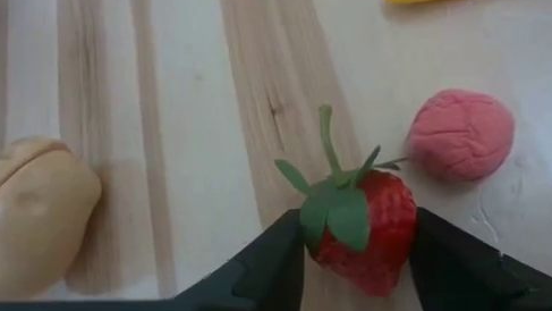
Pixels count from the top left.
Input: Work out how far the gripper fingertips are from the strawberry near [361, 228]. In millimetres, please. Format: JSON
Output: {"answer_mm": 21}
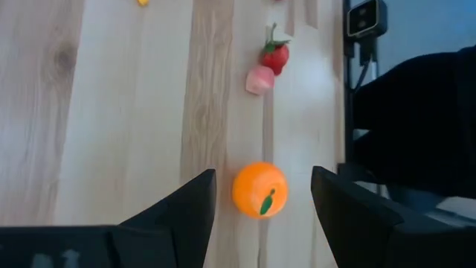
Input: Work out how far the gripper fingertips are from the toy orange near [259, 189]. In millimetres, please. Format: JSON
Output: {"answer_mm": 102}
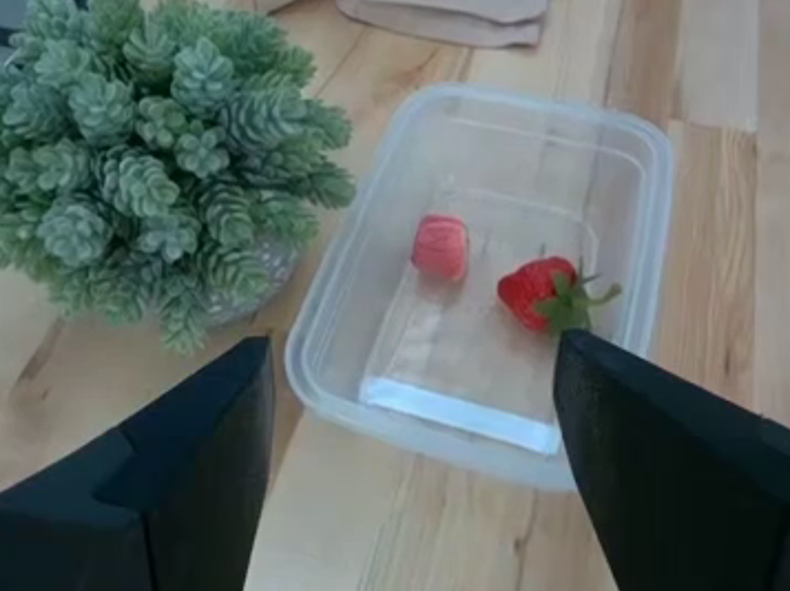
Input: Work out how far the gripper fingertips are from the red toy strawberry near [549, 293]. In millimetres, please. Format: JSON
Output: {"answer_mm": 201}
